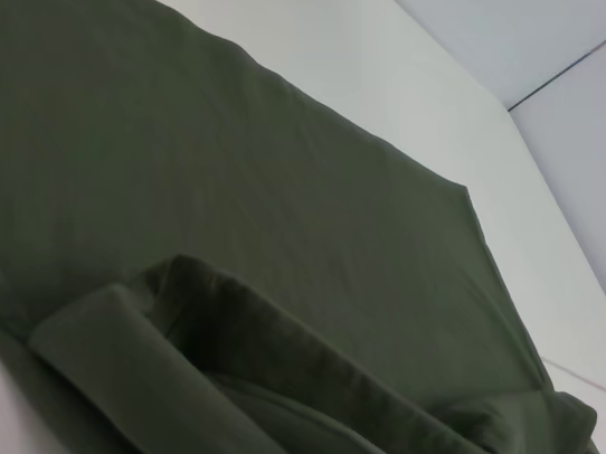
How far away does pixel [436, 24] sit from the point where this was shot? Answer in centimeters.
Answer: It's about 103.1 centimeters away.
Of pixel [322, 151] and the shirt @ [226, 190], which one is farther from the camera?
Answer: Pixel [322, 151] is the more distant one.
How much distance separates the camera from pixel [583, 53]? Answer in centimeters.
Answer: It's about 112.9 centimeters away.
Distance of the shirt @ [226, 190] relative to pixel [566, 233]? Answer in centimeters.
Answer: roughly 75.9 centimeters
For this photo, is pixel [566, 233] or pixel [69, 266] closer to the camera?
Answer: Pixel [69, 266] is closest.
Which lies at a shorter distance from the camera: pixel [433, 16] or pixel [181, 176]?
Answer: Pixel [181, 176] is the nearer one.
